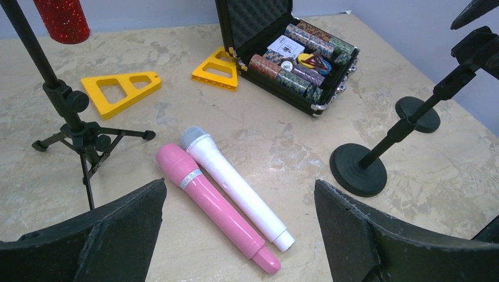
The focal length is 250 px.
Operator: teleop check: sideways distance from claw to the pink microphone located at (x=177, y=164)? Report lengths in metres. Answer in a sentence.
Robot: To be in line with the pink microphone located at (x=177, y=164), the fingertips should slide 0.100 metres to the left.
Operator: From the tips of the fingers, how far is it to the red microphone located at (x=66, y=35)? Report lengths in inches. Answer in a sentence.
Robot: The red microphone located at (x=66, y=35) lies roughly 10.5 inches from the fingertips.
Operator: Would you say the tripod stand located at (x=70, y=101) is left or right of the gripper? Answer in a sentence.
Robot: From the hand's current position, the tripod stand located at (x=70, y=101) is to the left.
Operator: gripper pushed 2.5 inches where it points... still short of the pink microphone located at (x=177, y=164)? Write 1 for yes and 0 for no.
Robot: 1
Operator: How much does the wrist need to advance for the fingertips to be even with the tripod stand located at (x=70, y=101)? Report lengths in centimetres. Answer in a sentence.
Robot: Along the tool axis, the tripod stand located at (x=70, y=101) sits beyond the tool tip by 11.3 centimetres.
